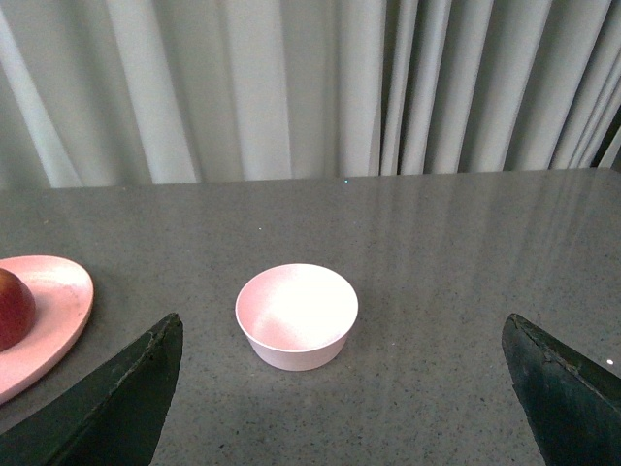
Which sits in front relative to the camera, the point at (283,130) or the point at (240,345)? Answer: the point at (240,345)
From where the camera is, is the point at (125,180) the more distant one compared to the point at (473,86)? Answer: yes
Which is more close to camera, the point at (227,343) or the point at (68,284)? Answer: the point at (227,343)
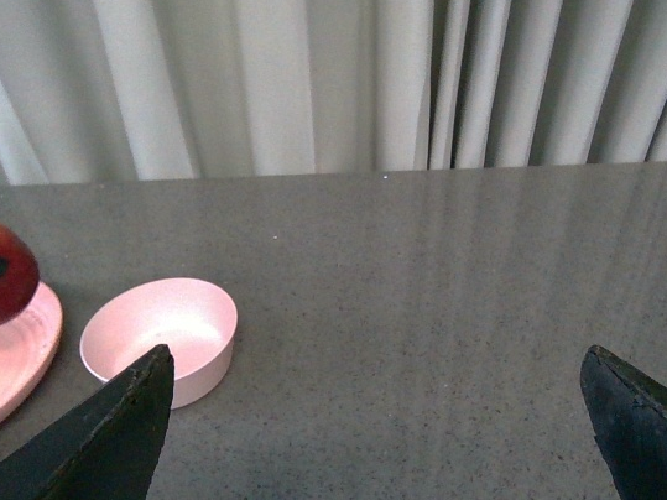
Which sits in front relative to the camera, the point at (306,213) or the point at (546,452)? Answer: the point at (546,452)
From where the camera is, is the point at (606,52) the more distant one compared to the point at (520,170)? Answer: no
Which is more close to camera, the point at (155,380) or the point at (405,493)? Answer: the point at (155,380)
